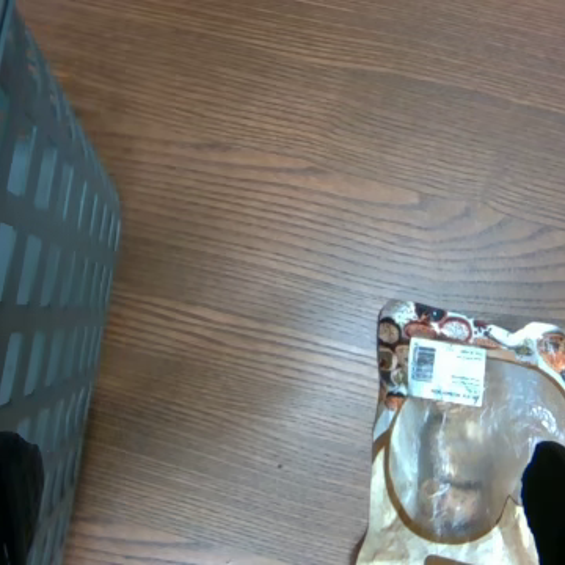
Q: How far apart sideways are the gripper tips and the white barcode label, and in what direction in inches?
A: 4.4 inches right
